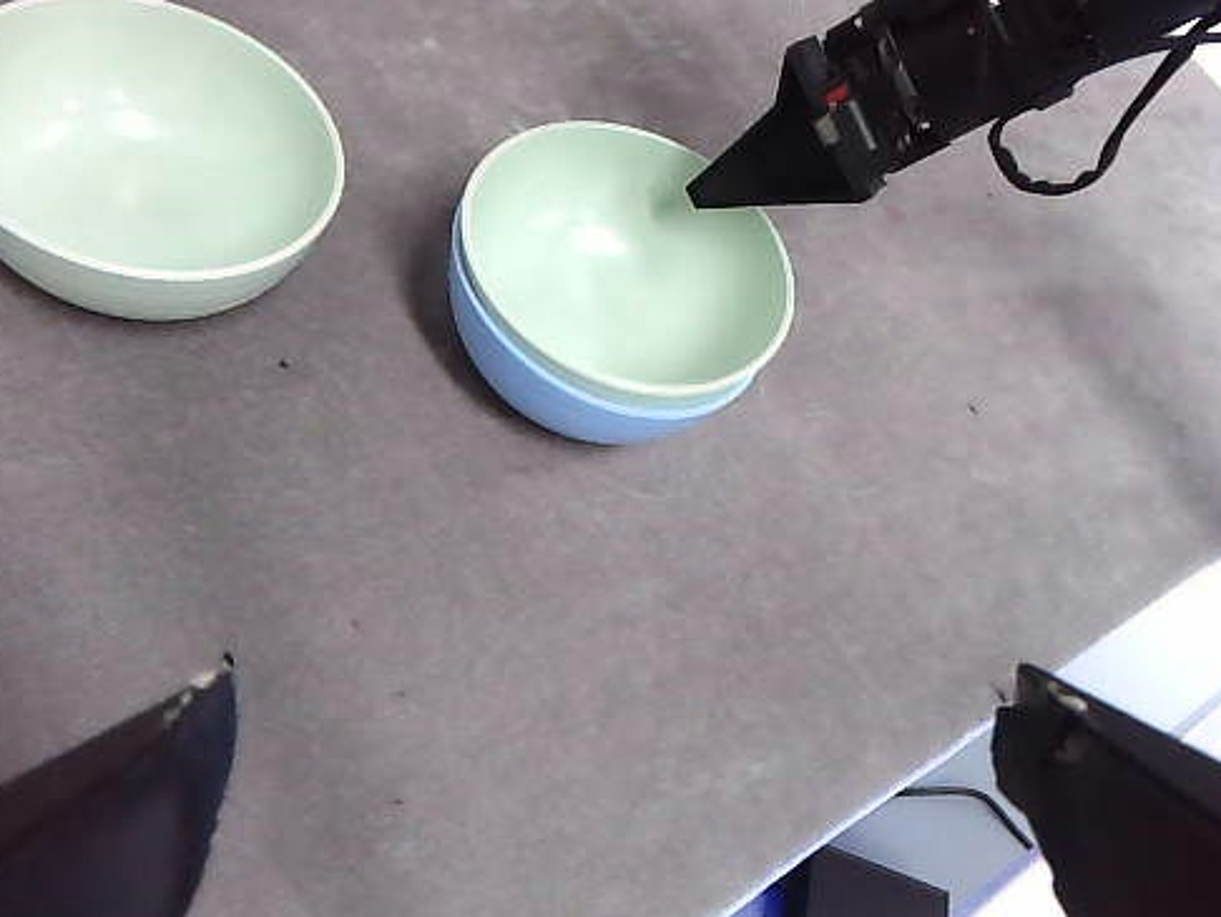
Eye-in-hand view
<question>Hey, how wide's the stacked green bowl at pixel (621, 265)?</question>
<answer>Somewhere near 13.8 cm.</answer>
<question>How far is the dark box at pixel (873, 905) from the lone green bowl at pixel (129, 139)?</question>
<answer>Estimated: 117.2 cm.</answer>
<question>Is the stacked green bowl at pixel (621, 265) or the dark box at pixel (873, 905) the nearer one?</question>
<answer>the stacked green bowl</answer>
